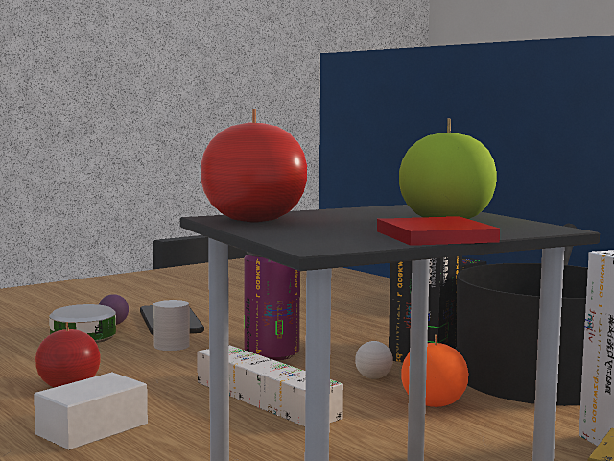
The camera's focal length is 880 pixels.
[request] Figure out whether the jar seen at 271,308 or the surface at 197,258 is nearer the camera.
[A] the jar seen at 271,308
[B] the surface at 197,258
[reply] A
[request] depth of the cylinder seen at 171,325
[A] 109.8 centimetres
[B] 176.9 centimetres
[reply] A
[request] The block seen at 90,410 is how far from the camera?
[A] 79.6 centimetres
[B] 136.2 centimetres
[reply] A
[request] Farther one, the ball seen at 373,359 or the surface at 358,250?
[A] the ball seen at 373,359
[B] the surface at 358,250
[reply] A
